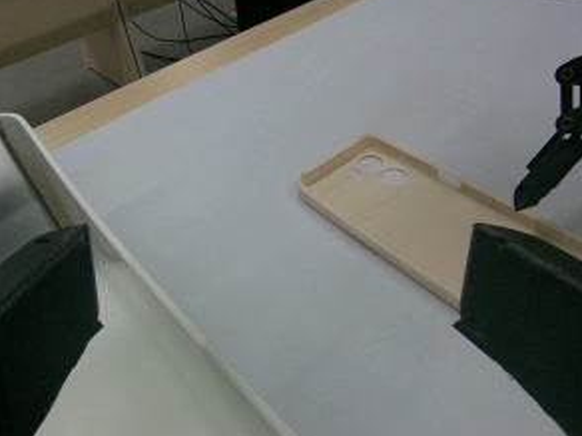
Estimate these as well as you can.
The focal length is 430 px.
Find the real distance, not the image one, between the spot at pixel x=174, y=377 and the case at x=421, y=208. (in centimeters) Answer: 18.4 cm
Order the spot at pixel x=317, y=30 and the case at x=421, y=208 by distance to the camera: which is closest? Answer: the case at x=421, y=208
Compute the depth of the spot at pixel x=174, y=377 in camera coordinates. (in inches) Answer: 8.2 in
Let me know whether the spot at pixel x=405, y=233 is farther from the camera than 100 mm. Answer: yes
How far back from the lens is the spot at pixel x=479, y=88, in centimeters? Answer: 39.1 cm
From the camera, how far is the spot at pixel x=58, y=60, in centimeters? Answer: 212.5 cm
